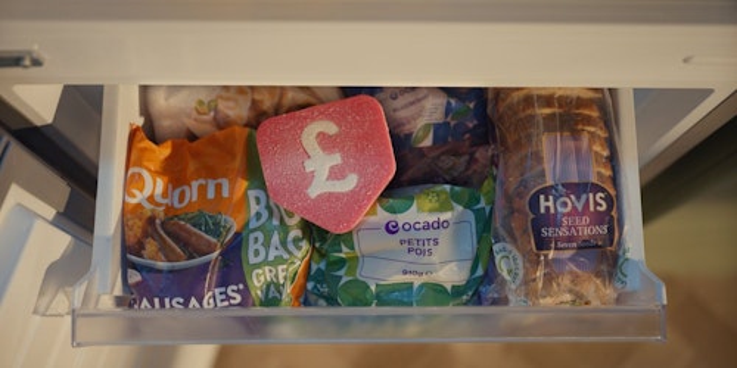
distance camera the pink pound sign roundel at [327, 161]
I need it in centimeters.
I'd say 107.7 centimeters.
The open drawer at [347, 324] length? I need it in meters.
I'd say 0.503 meters.
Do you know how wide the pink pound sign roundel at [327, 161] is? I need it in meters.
0.121 meters
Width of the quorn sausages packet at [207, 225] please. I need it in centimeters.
About 17.7 centimeters.
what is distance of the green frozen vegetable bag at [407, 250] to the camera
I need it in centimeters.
110.0 centimeters, roughly.
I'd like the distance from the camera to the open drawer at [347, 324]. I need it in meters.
About 1.017 meters.
